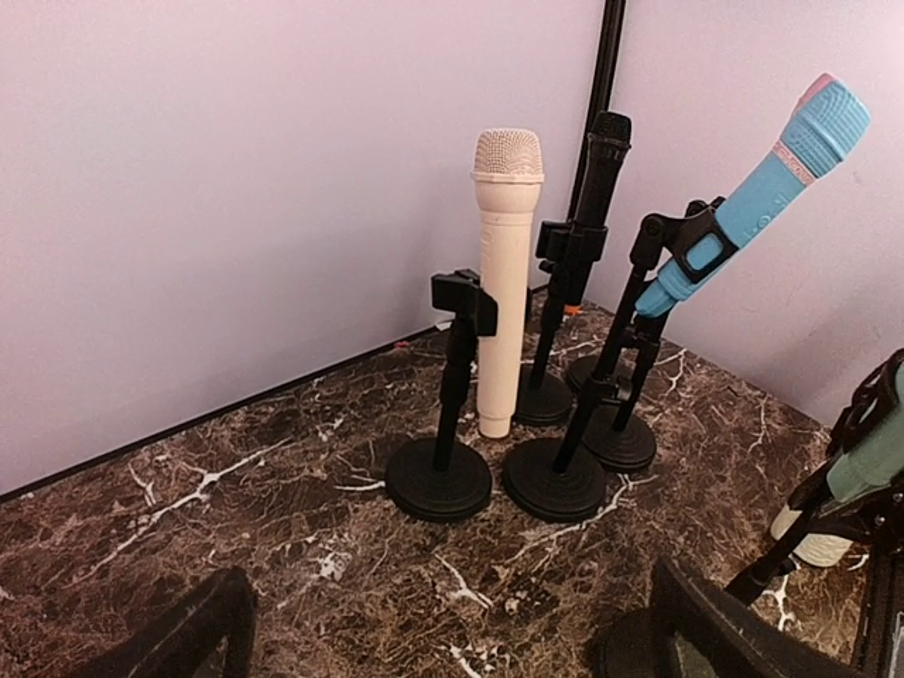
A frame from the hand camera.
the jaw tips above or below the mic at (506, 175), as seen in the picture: Below
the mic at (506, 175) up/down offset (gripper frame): Up: 0.064 m
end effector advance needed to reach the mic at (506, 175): 0.246 m
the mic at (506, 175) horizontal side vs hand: Right
